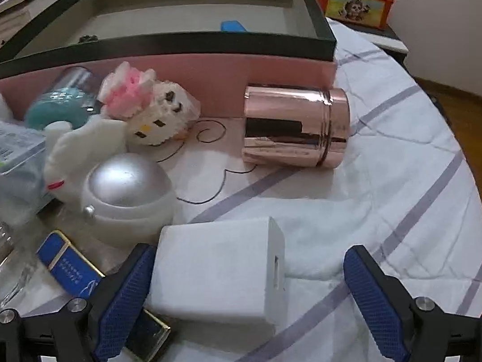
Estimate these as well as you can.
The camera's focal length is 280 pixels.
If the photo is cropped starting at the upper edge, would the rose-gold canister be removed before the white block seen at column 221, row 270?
yes
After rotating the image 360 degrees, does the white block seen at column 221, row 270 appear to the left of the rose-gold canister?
yes
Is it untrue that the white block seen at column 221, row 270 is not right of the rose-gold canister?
no
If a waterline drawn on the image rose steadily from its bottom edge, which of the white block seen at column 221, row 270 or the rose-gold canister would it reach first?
the white block
